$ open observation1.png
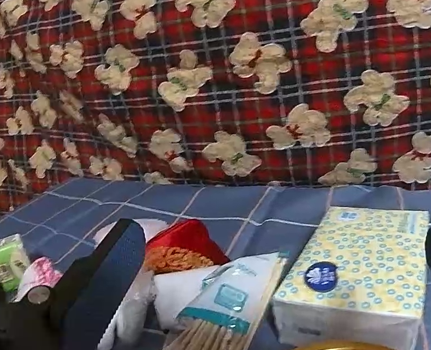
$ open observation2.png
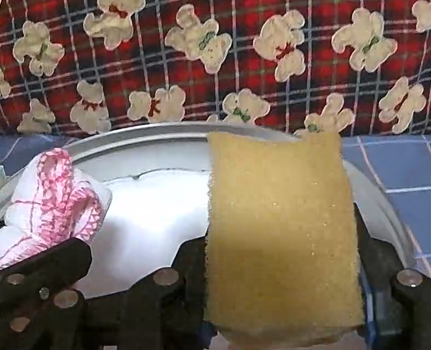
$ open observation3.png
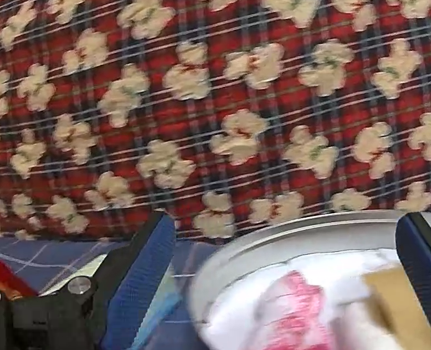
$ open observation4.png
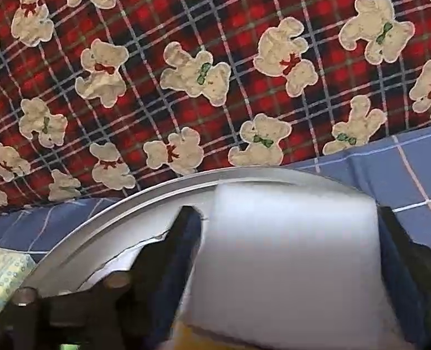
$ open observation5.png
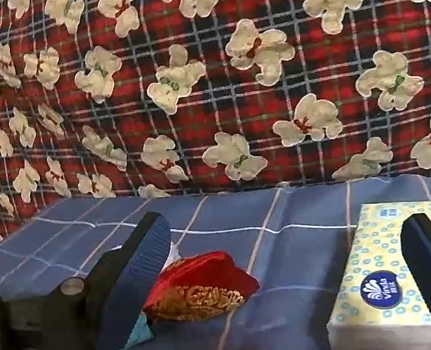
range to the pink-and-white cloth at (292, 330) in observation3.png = 21.3 centimetres
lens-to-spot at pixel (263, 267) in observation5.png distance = 29.1 centimetres
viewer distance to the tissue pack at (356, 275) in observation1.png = 19.9 centimetres
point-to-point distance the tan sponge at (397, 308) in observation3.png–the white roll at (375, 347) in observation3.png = 3.1 centimetres
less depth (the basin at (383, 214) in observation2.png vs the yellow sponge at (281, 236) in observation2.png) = The yellow sponge
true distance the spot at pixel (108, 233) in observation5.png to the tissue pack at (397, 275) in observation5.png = 32.9 centimetres
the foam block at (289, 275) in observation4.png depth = 9.5 centimetres
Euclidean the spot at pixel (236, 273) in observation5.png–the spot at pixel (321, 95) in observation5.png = 22.0 centimetres
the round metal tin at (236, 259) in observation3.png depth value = 34.1 centimetres
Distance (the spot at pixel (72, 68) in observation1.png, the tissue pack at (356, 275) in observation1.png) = 48.3 centimetres
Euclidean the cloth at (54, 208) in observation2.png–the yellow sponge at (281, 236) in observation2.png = 10.4 centimetres
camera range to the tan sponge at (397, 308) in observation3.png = 19.1 centimetres
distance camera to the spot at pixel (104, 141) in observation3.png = 47.5 centimetres
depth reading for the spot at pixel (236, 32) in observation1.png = 37.8 centimetres
